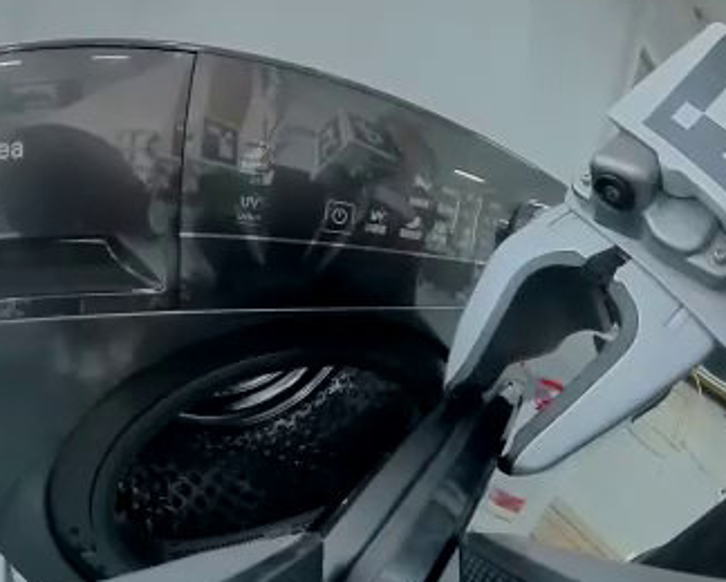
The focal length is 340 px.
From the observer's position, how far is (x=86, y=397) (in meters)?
0.173

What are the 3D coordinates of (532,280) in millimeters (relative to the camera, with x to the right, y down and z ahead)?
(77, -7, 148)

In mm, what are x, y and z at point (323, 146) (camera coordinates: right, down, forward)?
(-22, -81, 191)

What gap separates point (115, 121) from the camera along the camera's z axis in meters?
0.142

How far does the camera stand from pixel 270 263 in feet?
0.658

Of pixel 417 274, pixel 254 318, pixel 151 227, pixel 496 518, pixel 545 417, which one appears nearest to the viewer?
pixel 545 417

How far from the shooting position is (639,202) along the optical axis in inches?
4.25

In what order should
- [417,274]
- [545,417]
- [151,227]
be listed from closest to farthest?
1. [545,417]
2. [151,227]
3. [417,274]

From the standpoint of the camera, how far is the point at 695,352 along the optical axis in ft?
0.284

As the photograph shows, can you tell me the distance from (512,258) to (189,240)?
16.4 cm

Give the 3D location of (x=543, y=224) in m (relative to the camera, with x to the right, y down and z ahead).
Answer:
(0.084, -0.034, 0.151)

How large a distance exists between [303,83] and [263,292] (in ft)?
0.387

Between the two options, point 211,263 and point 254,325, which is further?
point 254,325

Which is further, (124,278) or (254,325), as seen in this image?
(254,325)

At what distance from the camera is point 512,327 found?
0.494 feet

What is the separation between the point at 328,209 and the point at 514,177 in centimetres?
16.2

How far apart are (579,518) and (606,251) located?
976 mm

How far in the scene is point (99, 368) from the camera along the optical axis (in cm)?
17.3

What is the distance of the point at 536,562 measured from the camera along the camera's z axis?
52mm

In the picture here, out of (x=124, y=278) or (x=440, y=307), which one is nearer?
(x=124, y=278)

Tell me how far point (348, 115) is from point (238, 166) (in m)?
0.066

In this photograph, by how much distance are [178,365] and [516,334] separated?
198 mm

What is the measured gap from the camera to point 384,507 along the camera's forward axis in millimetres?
90
